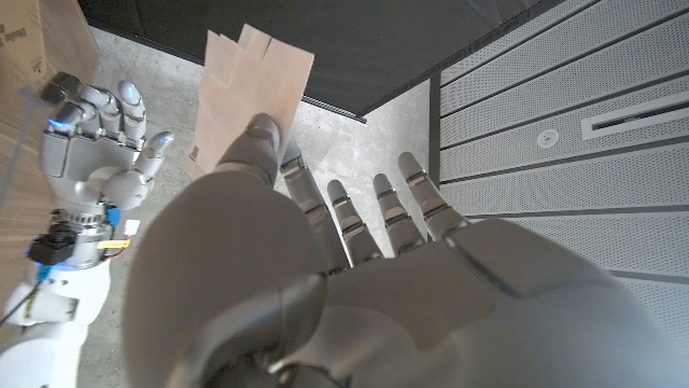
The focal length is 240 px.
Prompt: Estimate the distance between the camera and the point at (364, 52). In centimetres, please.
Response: 67.6 centimetres

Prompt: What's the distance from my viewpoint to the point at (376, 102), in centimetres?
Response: 94.2 centimetres

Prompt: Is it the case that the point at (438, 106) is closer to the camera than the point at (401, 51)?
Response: No

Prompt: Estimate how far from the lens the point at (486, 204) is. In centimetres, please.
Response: 119.6 centimetres

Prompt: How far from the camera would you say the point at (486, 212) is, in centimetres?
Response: 119.3 centimetres

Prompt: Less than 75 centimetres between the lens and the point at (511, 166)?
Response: No

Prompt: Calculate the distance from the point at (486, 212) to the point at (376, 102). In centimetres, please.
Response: 75.7 centimetres

